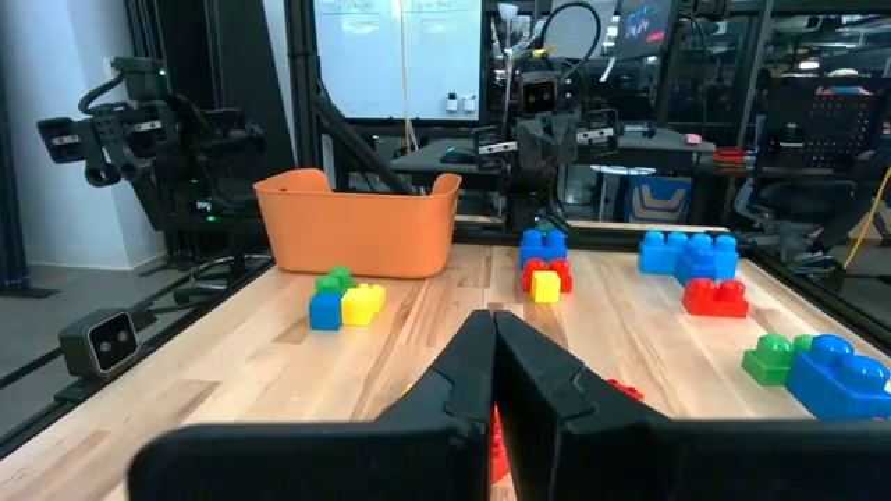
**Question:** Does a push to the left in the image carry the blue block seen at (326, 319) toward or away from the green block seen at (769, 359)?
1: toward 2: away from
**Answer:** 2

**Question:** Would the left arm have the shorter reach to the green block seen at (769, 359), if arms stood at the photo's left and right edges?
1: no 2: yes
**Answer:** 1

